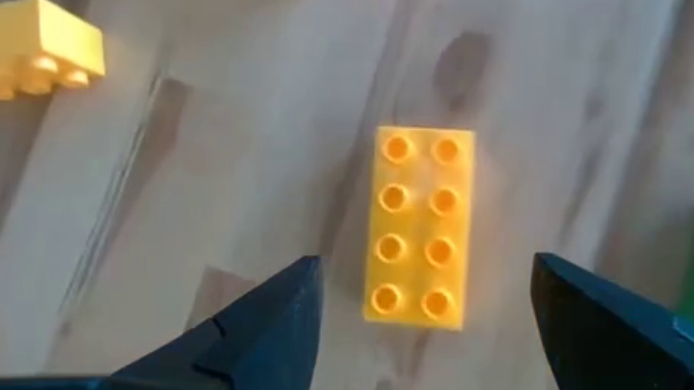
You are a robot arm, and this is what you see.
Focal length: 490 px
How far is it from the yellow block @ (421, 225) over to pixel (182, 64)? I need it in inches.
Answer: 4.6 in
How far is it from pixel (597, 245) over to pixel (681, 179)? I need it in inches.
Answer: 1.5 in
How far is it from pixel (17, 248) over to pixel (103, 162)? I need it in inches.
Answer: 2.0 in
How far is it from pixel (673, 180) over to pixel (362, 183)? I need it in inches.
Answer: 4.3 in
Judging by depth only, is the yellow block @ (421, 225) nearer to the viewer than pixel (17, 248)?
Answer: yes
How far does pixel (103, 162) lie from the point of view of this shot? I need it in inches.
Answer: 8.0 in
